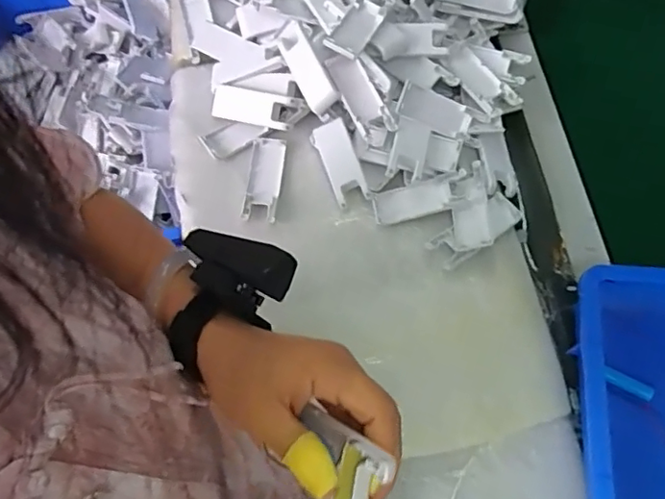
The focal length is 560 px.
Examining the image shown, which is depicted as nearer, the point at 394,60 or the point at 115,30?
the point at 394,60

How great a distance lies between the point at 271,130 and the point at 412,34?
19.2cm

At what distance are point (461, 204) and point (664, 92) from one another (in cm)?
41.4

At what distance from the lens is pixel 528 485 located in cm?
52.3

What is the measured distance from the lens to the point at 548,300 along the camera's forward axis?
1.924 feet

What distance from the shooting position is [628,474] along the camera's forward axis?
0.524 m

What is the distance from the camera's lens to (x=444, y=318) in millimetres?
578

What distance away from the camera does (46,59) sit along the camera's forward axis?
895 mm

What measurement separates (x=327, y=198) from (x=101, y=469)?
40.6 cm

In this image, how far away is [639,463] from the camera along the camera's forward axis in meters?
0.526

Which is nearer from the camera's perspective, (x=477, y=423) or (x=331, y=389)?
(x=331, y=389)

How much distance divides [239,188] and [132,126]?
0.855 ft

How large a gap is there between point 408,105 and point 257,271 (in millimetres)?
340

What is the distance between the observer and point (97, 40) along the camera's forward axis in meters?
0.903

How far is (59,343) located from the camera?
27.0 centimetres

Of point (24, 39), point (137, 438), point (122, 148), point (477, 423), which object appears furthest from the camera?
point (24, 39)

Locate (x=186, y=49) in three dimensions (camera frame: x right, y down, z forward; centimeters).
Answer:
(-18.6, -25.5, 72.0)

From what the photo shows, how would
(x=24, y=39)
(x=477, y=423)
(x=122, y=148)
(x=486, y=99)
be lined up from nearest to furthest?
1. (x=477, y=423)
2. (x=486, y=99)
3. (x=122, y=148)
4. (x=24, y=39)

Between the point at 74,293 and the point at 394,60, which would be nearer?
the point at 74,293

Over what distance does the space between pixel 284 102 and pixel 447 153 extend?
0.194 m

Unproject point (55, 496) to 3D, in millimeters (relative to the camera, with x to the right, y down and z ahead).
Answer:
(-122, 109, 250)

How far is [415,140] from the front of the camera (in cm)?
61.4

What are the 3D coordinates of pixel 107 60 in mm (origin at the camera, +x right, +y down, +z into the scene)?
(-359, -302, 901)
